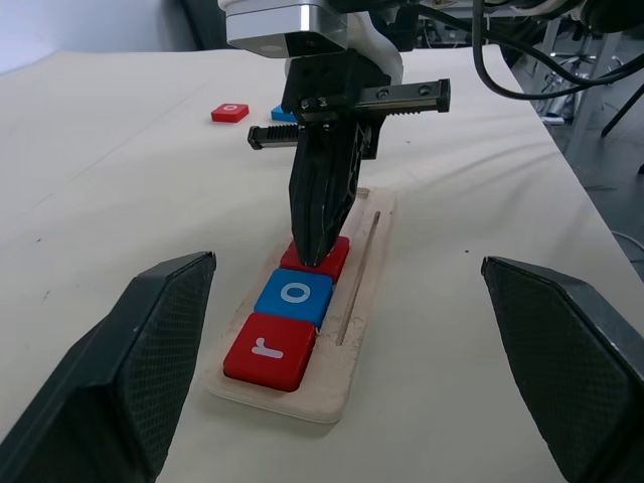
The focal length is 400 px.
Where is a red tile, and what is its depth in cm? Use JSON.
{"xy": [269, 352], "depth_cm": 15.3}
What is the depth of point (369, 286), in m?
0.18
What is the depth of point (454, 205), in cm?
25.8
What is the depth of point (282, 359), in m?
0.15
